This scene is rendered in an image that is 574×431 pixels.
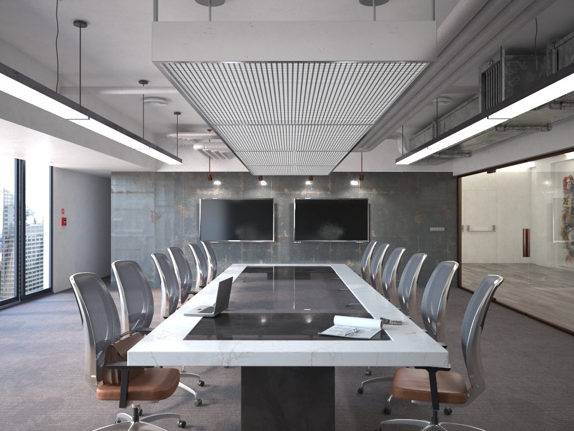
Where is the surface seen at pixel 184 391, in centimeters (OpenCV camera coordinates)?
(-90, 156, 439)

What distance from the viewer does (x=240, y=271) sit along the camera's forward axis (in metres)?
7.20

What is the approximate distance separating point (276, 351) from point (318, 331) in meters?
0.58

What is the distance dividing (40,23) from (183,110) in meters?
3.87

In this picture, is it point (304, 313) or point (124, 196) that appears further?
point (124, 196)

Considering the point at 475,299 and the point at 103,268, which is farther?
the point at 103,268

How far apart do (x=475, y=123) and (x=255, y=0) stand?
7.91 feet

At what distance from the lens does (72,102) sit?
4254mm

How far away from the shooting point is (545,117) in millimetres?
5631

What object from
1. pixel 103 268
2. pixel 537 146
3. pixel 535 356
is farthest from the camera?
pixel 103 268

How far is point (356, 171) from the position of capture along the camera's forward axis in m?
10.9

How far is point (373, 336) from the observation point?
130 inches

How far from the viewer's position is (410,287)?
495 cm

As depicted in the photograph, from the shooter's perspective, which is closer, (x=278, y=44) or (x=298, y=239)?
(x=278, y=44)

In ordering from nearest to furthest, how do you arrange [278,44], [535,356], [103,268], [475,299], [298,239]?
[278,44], [475,299], [535,356], [298,239], [103,268]

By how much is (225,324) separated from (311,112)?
1.69 metres

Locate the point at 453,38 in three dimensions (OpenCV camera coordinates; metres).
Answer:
(1.21, -1.29, 3.61)

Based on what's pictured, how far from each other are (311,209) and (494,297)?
4016mm

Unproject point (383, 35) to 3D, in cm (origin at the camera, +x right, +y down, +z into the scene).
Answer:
(46, -86, 239)

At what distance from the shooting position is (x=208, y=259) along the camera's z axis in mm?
7841

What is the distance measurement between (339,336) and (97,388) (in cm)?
164

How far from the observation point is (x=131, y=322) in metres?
4.16

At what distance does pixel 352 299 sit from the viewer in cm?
482
